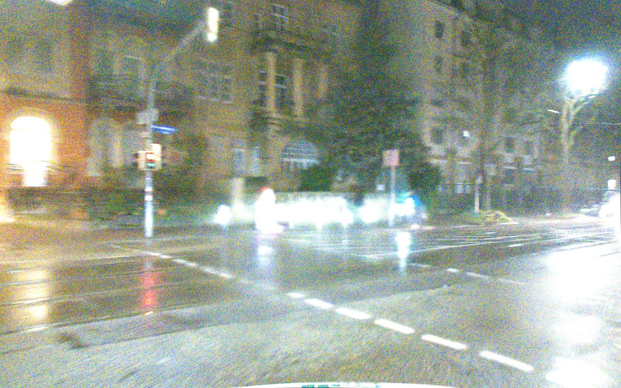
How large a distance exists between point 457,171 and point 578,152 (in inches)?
997

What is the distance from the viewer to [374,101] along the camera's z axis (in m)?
28.5

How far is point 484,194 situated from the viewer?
1198 inches

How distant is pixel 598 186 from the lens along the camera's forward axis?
6590 centimetres

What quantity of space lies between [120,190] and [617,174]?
76.2m

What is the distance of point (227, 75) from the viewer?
29.8 m

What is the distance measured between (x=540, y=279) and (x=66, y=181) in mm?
17073

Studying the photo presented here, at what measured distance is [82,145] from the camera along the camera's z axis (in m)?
24.3

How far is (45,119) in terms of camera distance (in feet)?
76.4

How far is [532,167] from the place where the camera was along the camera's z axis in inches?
2129

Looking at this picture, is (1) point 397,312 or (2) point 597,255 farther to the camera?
(2) point 597,255

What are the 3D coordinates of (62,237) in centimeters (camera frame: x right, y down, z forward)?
(-847, 150, 1751)

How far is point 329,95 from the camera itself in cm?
3106

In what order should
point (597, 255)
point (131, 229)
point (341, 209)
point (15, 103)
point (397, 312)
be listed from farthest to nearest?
1. point (341, 209)
2. point (15, 103)
3. point (131, 229)
4. point (597, 255)
5. point (397, 312)

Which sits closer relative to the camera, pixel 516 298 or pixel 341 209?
pixel 516 298

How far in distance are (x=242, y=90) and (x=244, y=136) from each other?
2592mm

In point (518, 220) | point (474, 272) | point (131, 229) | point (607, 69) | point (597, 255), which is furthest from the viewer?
point (607, 69)

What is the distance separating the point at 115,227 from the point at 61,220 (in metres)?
2.20

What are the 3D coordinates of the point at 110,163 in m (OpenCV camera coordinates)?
(-10.03, -1.29, 25.60)

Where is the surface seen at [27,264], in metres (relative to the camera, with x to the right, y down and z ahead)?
(-5.81, 1.42, 10.52)

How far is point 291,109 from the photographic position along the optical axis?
32881 millimetres

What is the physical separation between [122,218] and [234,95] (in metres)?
11.0

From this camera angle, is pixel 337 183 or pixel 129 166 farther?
pixel 337 183
